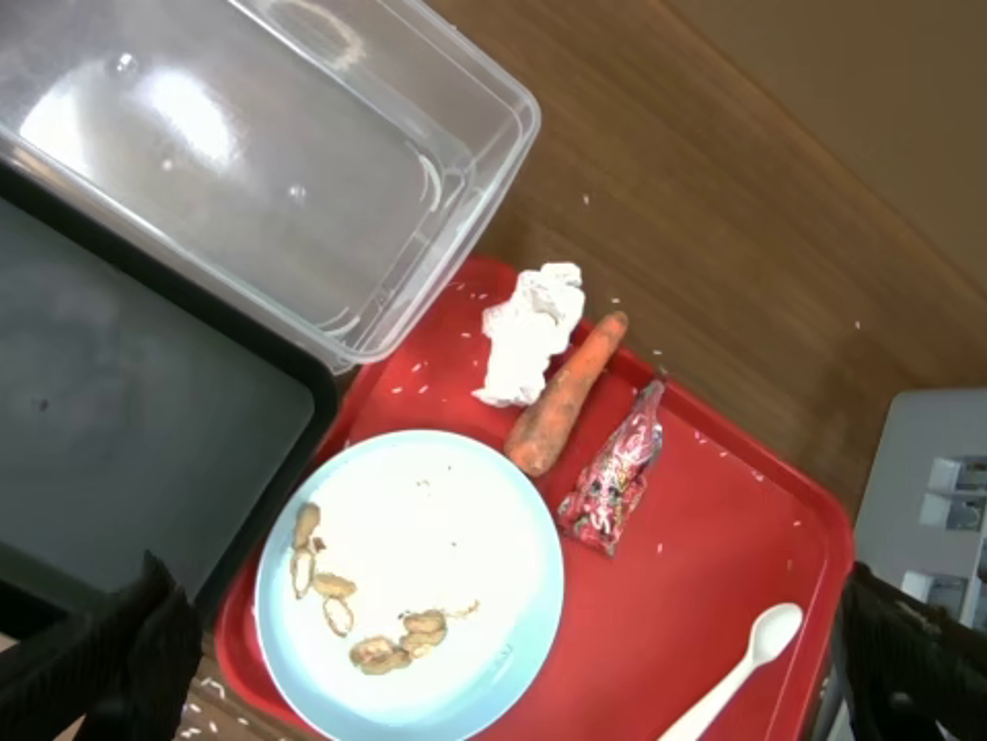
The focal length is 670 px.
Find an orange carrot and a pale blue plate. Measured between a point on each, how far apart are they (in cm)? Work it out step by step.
Orange carrot: at (539, 435), depth ≈ 42.1 cm
Pale blue plate: at (338, 698), depth ≈ 38.0 cm
Offset in the image plane ≈ 18.8 cm
Depth offset = 42.1 - 38.0 = 4.1 cm
Total distance = √(offset in the image plane² + depth offset²) = √(18.8² + 4.1²) = 19.2 cm
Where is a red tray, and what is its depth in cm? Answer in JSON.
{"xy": [735, 546], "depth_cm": 50.4}
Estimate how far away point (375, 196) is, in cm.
44.0
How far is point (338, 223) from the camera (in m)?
0.428
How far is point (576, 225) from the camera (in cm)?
49.8
